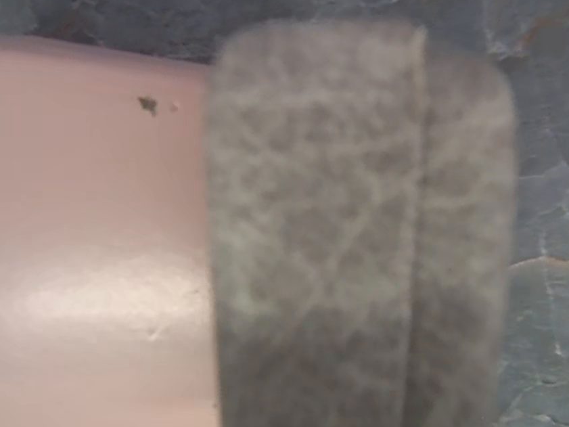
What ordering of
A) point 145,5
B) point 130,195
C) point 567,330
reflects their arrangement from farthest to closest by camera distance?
point 567,330 → point 145,5 → point 130,195

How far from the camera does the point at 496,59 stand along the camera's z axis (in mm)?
118

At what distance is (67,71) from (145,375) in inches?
2.47

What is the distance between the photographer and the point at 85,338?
108 millimetres

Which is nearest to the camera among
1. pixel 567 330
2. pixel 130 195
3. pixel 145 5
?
pixel 130 195

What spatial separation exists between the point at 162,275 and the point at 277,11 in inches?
2.64

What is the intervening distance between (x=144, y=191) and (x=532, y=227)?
11.0 cm

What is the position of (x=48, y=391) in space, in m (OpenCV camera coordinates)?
(-0.053, 0.038, 0.113)

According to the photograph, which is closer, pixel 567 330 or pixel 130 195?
pixel 130 195

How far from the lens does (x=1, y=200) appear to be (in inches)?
4.02

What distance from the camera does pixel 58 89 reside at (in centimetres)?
9.6

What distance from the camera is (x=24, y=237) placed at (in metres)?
0.10

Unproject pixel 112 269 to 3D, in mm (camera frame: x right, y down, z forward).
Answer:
(-35, 11, 103)

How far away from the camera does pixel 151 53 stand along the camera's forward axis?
0.402 feet

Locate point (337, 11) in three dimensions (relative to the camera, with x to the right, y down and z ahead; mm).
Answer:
(15, -49, 117)

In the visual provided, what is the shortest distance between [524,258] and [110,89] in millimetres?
122

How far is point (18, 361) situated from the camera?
11.2cm

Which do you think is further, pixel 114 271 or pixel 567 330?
pixel 567 330

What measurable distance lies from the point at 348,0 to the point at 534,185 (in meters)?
0.07

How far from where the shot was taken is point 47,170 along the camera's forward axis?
0.10 m

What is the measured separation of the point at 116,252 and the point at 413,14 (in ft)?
0.30

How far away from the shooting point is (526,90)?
0.393ft
